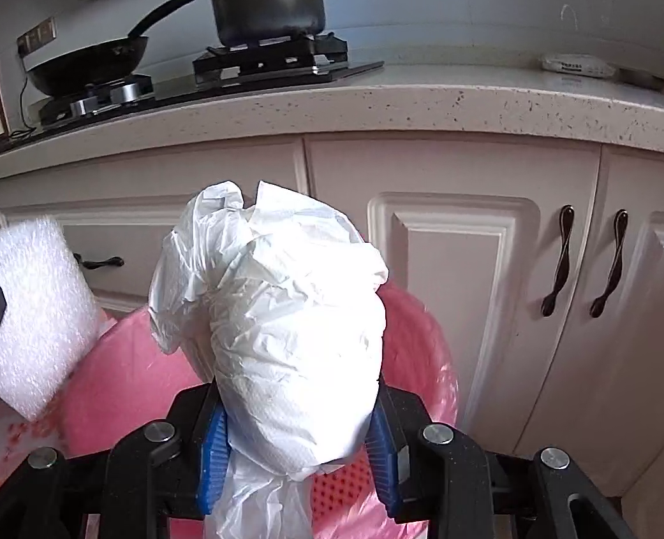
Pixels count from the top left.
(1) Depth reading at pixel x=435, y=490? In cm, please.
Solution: about 6.8 cm
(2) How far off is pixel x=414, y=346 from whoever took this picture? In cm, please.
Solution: about 25.4 cm
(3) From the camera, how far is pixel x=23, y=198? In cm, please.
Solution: about 52.9 cm
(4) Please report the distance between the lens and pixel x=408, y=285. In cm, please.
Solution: about 42.6 cm
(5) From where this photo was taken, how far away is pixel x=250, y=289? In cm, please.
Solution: about 8.9 cm
